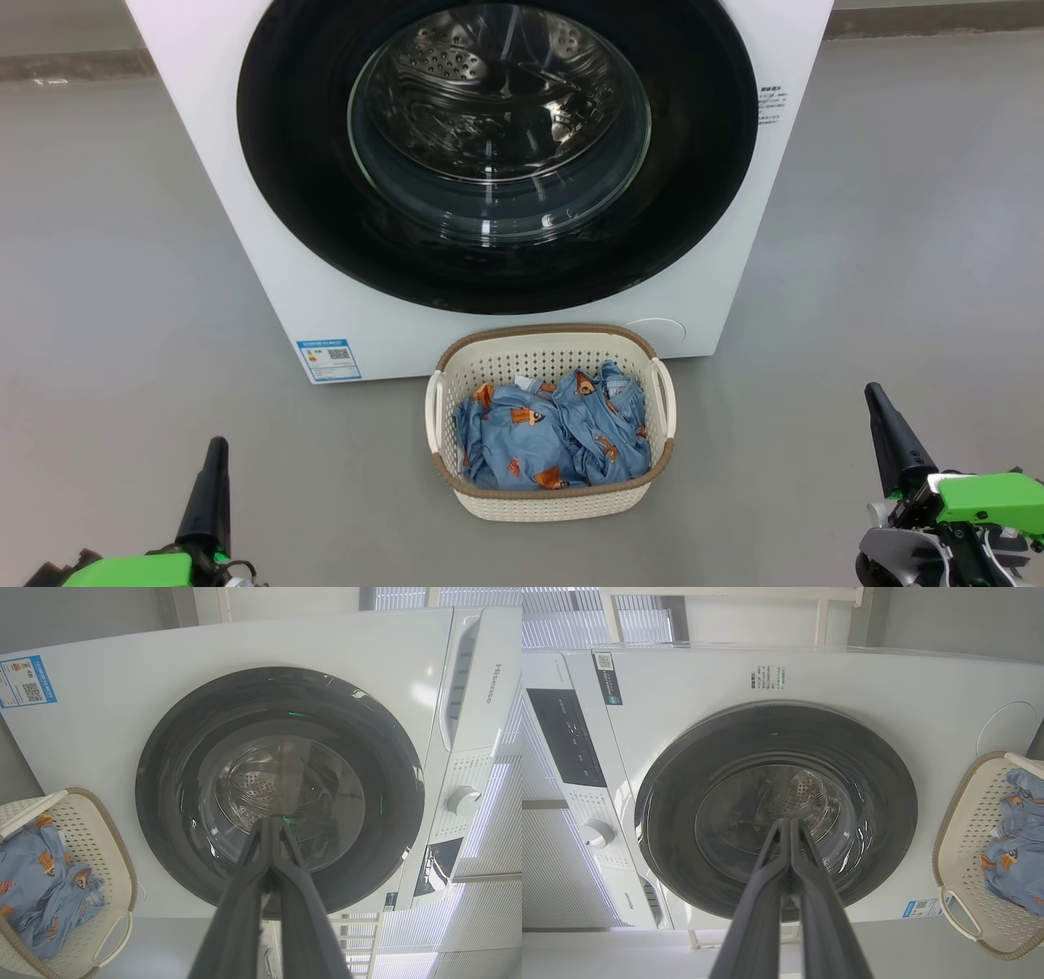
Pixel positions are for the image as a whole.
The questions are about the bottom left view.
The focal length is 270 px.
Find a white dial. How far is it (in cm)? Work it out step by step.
Location: (463, 800)
Opposite edges: (456, 815), (473, 787)
Size in pixels = sqrt((473 - 456)^2 + (815 - 787)^2) = 33 px
Physical size: about 5.1 cm
Distance = focal length * physical size / size in pixels = 270 * 5.1 / 33 = 41.7 cm
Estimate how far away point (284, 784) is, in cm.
49.0
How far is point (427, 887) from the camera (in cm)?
54.8
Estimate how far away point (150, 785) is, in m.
0.419
